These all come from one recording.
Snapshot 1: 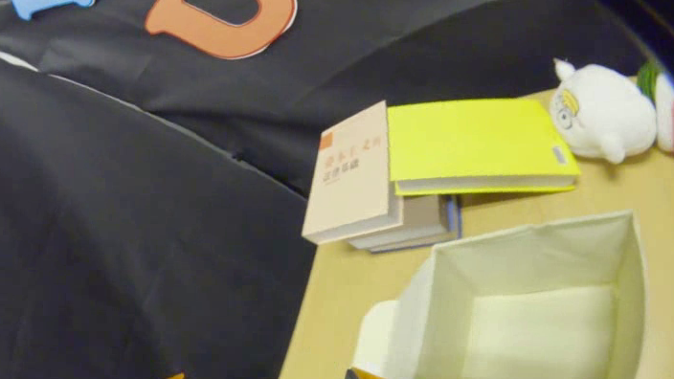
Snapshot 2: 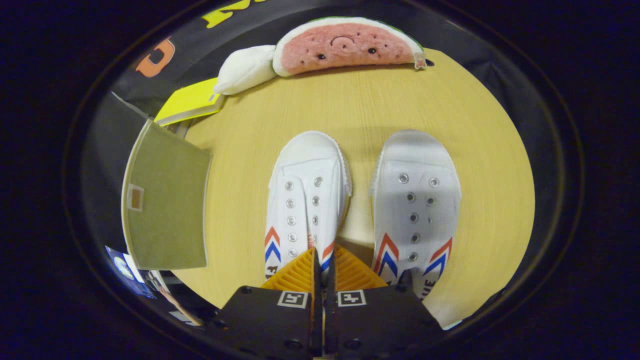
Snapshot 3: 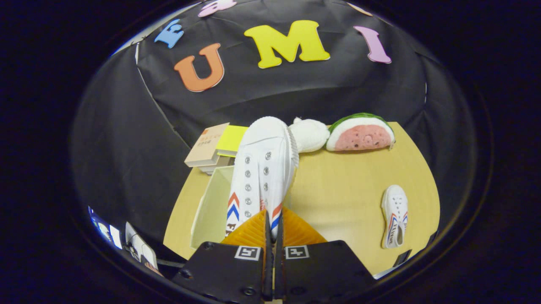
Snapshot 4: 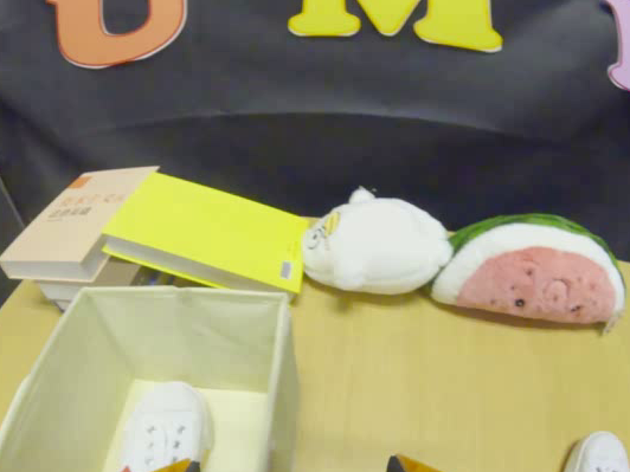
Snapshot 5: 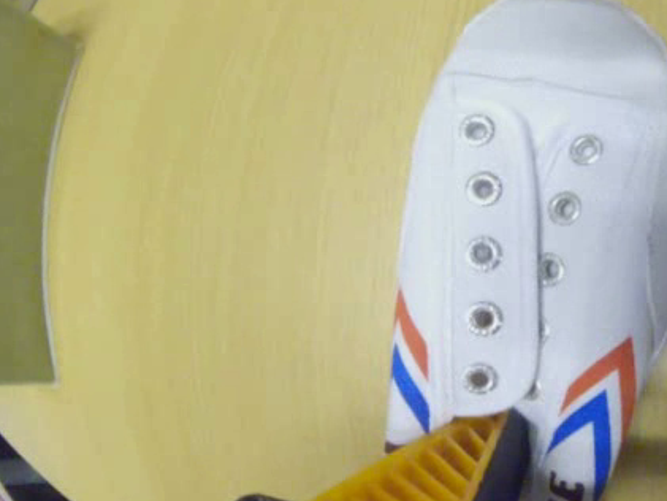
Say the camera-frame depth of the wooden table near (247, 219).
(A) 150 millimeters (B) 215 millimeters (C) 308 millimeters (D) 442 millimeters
B

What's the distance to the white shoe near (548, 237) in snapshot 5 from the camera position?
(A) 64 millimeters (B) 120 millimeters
B

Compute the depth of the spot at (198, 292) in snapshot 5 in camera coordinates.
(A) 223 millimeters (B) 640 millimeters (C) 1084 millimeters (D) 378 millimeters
A

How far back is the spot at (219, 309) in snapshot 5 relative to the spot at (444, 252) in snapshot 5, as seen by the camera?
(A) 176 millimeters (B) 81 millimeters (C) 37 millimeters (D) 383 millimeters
B

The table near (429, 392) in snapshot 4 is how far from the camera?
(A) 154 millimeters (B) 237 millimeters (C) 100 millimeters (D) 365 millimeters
D

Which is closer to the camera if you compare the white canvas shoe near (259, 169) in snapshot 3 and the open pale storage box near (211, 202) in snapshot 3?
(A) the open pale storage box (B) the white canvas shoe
B

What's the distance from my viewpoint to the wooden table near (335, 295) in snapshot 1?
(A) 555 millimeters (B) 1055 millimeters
A

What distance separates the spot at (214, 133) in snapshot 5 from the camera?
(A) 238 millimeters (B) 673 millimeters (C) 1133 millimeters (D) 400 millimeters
A

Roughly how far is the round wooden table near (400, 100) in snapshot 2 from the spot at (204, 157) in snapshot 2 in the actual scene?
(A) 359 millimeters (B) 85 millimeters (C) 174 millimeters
A

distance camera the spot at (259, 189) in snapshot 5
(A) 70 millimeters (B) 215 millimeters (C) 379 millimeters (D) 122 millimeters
B

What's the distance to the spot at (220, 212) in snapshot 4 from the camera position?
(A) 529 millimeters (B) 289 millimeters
A

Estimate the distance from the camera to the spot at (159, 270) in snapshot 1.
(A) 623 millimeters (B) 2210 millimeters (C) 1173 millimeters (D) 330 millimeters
A

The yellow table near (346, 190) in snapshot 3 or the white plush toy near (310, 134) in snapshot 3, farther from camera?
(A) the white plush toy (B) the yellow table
A

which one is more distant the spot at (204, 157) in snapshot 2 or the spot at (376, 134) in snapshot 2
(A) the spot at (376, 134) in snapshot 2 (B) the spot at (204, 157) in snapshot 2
B

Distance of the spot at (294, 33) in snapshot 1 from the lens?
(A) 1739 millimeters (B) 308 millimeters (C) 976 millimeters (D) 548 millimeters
D

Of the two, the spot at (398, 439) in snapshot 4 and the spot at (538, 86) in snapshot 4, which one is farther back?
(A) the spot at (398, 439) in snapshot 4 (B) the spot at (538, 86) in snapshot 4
B

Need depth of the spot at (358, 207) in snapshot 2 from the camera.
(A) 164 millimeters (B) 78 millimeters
A

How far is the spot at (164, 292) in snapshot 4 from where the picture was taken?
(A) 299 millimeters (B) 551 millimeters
A

